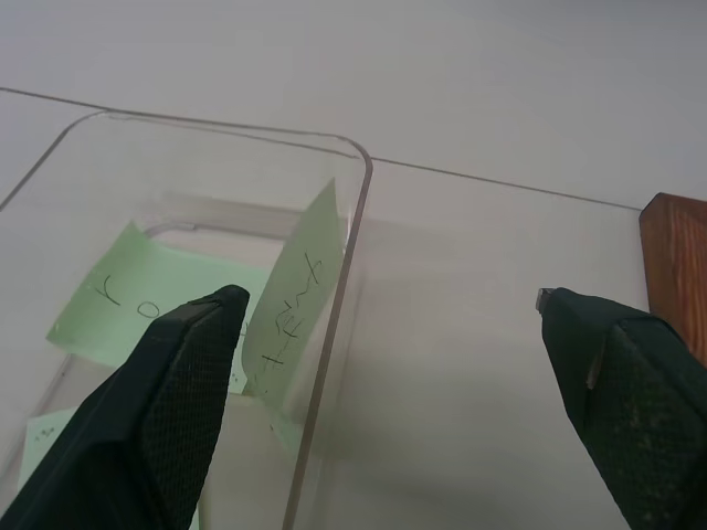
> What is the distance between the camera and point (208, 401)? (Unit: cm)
7.7
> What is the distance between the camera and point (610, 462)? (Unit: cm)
7.1
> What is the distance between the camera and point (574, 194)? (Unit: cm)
24.4
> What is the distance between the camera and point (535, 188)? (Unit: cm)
24.6
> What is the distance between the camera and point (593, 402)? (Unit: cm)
7.5
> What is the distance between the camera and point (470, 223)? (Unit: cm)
23.4
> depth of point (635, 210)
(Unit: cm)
24.1
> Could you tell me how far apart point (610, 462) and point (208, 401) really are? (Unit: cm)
6.9
